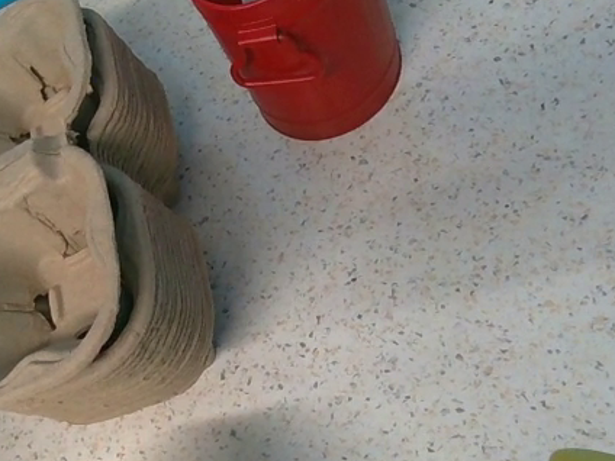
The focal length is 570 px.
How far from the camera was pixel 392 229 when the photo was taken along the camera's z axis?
30.7cm

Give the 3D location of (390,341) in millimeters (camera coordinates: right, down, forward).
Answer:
(41, 55, 284)

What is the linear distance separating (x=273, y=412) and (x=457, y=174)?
6.16 inches

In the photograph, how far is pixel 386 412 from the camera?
0.271m

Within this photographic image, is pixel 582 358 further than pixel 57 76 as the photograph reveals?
No

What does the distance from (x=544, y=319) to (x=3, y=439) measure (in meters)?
0.318

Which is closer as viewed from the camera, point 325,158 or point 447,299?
point 447,299

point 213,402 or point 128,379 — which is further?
point 213,402

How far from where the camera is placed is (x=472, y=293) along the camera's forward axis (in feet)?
0.923

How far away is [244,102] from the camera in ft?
1.223

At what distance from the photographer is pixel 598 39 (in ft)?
1.029

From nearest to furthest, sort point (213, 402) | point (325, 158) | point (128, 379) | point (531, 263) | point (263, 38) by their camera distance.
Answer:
point (128, 379) → point (263, 38) → point (531, 263) → point (213, 402) → point (325, 158)

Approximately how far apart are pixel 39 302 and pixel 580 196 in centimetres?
26.7

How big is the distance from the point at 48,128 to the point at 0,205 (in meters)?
0.083

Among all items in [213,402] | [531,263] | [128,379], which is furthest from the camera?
[213,402]

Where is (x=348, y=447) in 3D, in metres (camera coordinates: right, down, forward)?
(0.020, 0.104, 0.270)

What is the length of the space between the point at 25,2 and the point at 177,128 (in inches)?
4.75

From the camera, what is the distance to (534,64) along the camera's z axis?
319 mm

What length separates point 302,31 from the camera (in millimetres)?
260

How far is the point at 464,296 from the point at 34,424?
0.264 meters

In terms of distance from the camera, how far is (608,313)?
10.27 inches

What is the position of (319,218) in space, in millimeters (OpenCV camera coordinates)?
(6, -7, 323)

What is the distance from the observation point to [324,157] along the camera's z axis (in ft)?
1.107
